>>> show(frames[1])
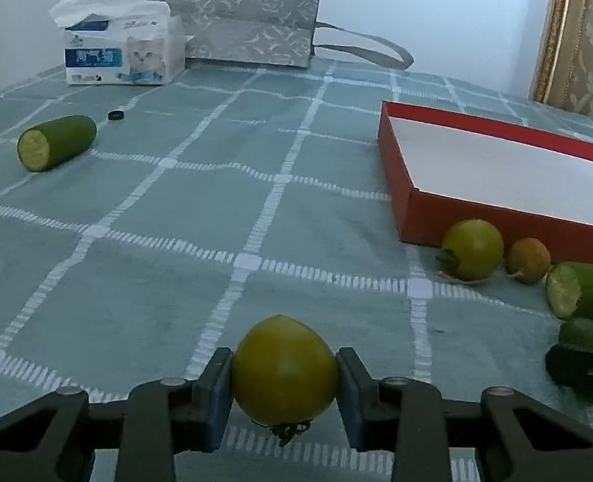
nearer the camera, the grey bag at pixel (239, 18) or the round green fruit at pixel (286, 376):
The round green fruit
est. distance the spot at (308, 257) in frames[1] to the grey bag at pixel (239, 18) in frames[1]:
46.2 cm
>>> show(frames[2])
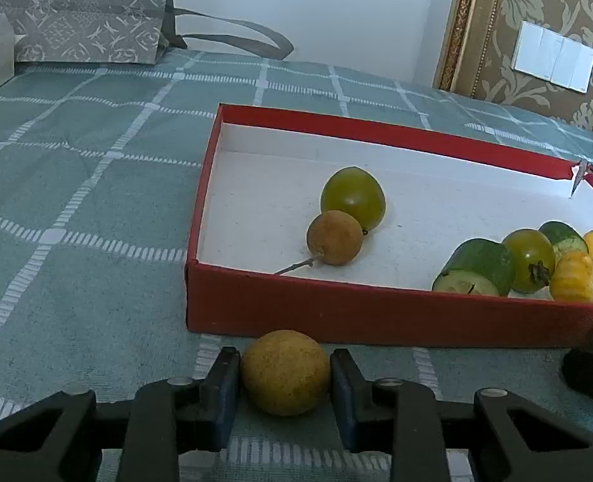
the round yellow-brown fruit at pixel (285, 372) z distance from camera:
13.8 cm
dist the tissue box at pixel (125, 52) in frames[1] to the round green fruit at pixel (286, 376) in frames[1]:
47.4 cm
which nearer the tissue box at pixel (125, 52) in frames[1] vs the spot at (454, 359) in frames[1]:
The spot at (454, 359) in frames[1]
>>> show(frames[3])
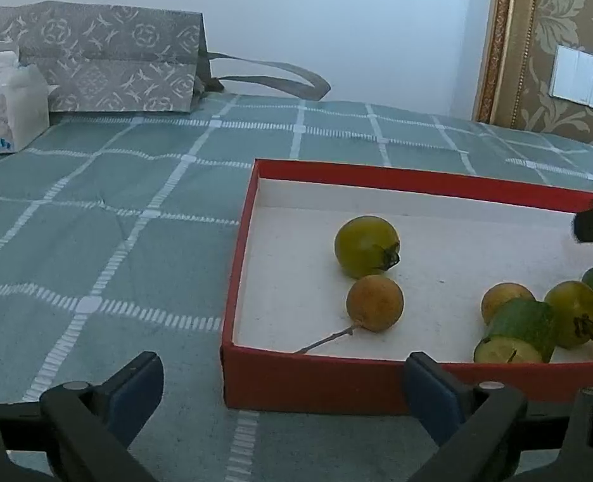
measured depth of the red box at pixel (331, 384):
16.8 cm
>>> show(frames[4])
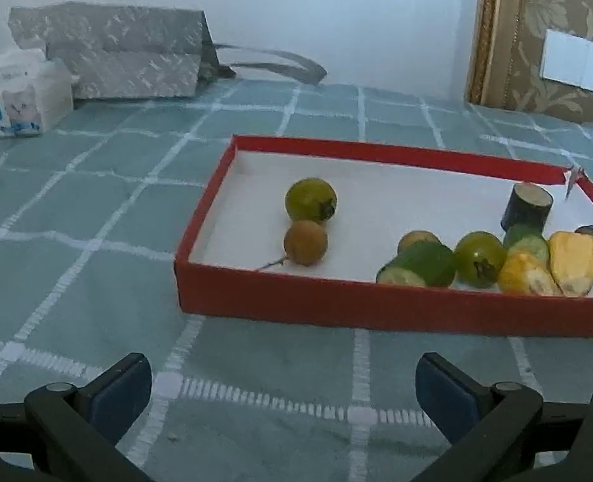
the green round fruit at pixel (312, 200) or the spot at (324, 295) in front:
The spot at (324, 295)
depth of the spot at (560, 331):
24.2 cm
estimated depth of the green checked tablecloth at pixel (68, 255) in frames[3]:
25.7 cm
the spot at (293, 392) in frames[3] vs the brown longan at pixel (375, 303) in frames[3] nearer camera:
The spot at (293, 392) in frames[3]
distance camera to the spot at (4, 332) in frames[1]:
17.9 cm
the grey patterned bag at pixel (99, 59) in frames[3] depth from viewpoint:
48.1 cm
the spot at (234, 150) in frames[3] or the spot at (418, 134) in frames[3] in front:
The spot at (234, 150) in frames[3]
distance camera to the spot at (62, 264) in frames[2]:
20.2 cm
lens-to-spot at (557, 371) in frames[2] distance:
19.4 cm
